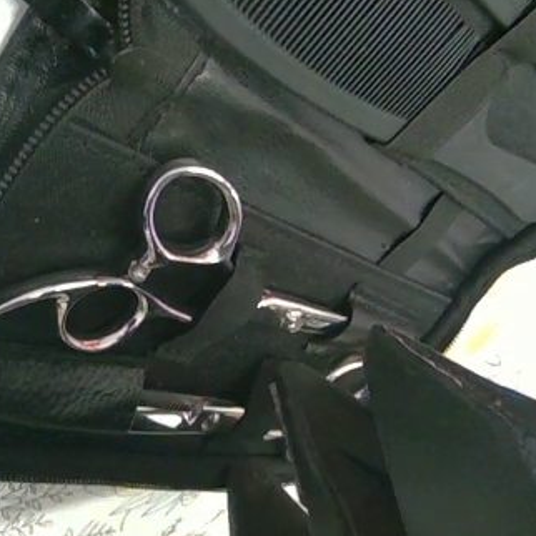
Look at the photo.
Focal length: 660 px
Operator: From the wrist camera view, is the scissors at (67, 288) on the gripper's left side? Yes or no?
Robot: Yes.
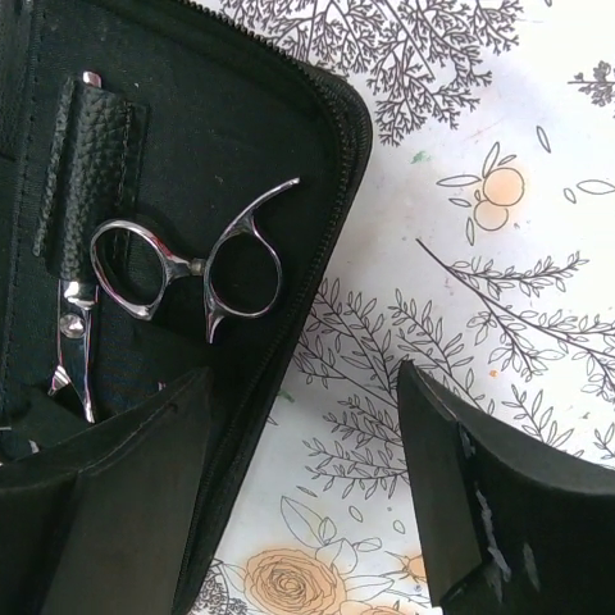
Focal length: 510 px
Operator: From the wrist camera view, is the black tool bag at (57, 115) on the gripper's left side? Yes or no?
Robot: Yes.
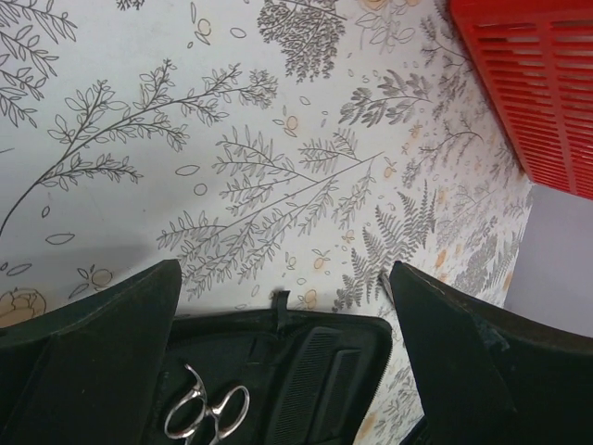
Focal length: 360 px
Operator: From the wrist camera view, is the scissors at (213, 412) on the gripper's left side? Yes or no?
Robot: Yes.
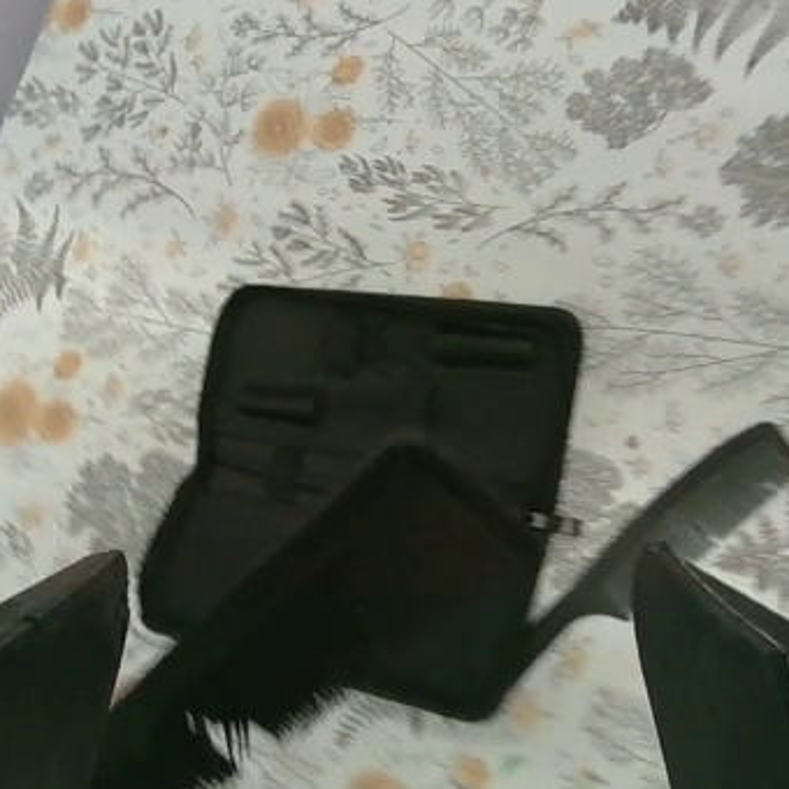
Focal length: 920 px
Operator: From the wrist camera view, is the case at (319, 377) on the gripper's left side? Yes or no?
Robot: Yes.
